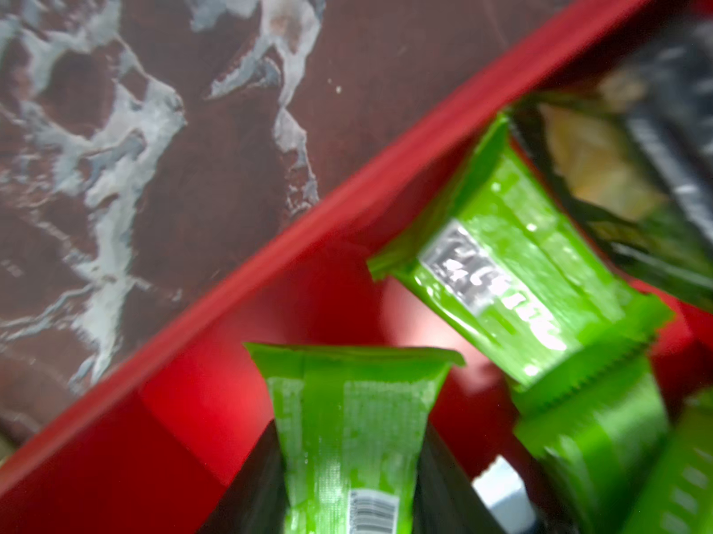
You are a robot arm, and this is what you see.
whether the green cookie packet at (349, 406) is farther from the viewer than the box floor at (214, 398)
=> nope
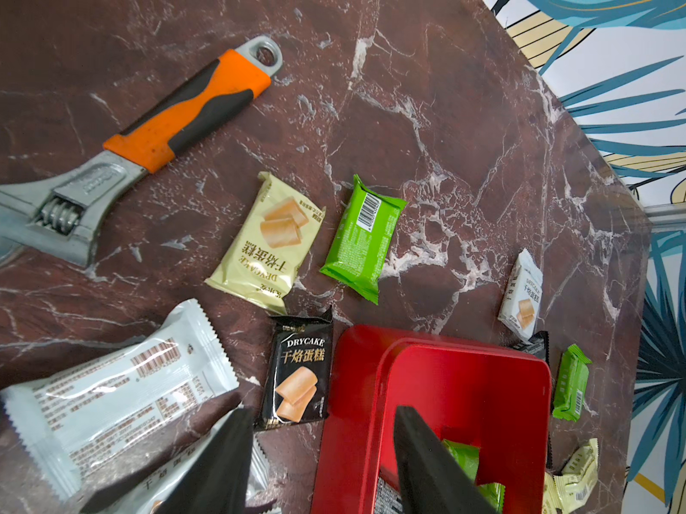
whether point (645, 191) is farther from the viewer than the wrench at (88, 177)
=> yep
